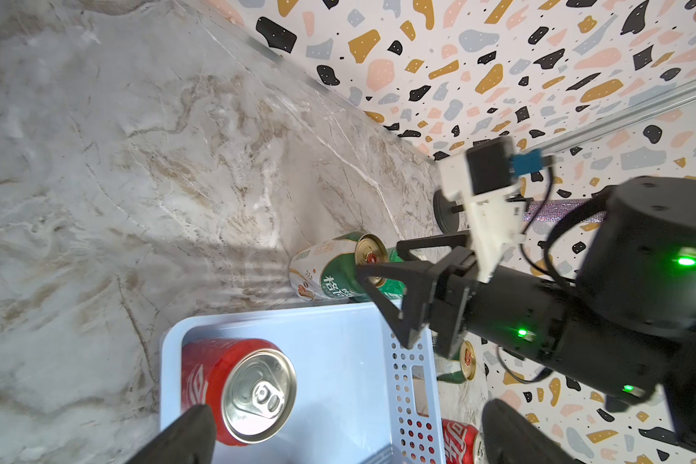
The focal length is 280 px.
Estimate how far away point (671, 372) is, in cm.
13.9
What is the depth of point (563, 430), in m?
0.671
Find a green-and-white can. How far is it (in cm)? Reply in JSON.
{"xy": [323, 265], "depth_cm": 29.5}
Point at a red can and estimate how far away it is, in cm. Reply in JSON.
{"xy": [238, 374], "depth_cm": 17.7}
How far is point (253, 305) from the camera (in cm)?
31.1
